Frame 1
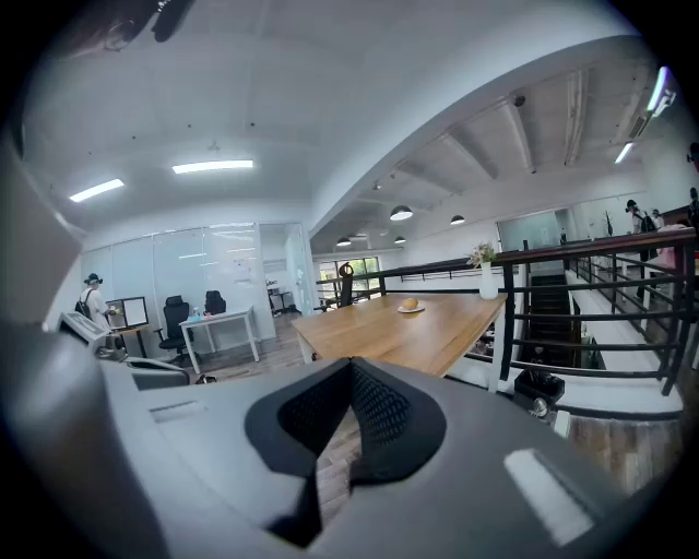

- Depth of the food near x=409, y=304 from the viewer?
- approx. 0.9 meters
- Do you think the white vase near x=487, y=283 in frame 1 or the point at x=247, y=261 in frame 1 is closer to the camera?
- the white vase near x=487, y=283 in frame 1
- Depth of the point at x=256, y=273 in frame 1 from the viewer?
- approx. 3.2 meters
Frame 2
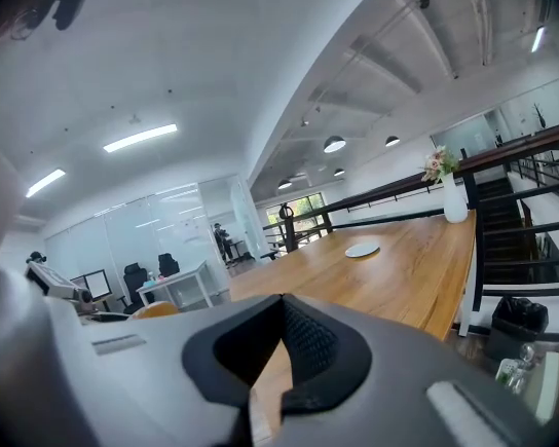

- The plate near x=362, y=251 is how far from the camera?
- approx. 0.6 meters
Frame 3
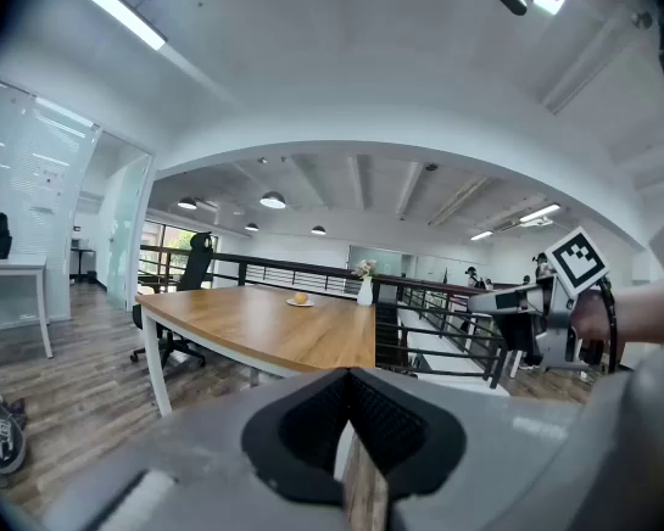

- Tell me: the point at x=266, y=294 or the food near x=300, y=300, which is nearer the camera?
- the food near x=300, y=300
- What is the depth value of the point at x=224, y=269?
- approx. 5.9 meters
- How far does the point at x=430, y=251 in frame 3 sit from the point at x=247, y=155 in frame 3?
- approx. 5.8 meters
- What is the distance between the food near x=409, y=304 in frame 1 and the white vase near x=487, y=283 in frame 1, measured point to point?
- approx. 0.5 meters
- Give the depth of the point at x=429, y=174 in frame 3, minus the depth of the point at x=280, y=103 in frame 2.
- 2.2 meters
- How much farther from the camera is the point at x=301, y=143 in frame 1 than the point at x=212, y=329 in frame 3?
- 1.9 meters
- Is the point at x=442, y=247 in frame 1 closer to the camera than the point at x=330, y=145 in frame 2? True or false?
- false
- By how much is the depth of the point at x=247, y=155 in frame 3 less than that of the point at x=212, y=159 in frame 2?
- 1.4 meters
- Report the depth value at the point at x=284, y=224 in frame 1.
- approx. 3.5 meters
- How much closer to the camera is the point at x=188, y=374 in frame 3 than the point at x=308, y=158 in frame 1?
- 1.7 meters
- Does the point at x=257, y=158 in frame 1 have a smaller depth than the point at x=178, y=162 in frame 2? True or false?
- true
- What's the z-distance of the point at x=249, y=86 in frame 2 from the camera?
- approx. 2.1 meters
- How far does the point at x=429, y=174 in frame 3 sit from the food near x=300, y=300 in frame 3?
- approx. 4.4 meters
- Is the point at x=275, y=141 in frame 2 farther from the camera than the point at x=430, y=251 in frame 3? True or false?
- false
